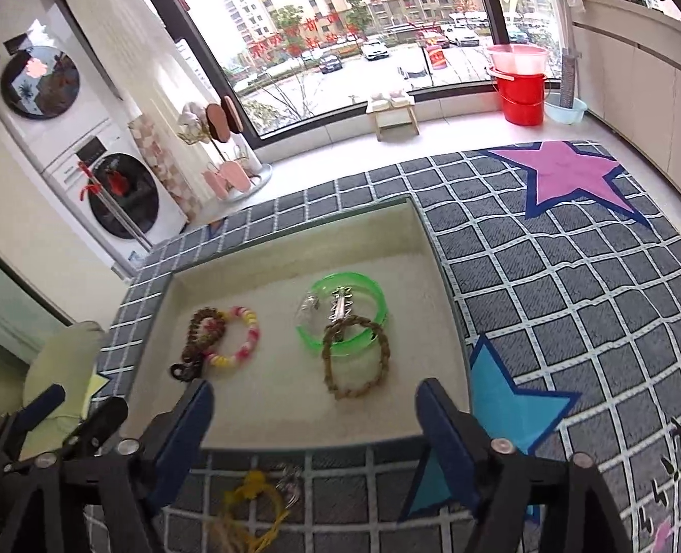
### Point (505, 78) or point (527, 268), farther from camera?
Point (505, 78).

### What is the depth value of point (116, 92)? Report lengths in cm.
About 139.0 cm.

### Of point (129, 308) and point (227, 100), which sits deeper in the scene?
Point (227, 100).

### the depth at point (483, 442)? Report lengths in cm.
About 7.2 cm.

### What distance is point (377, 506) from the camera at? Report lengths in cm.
About 15.3 cm.

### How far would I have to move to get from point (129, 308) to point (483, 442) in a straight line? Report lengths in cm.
About 47.9 cm.

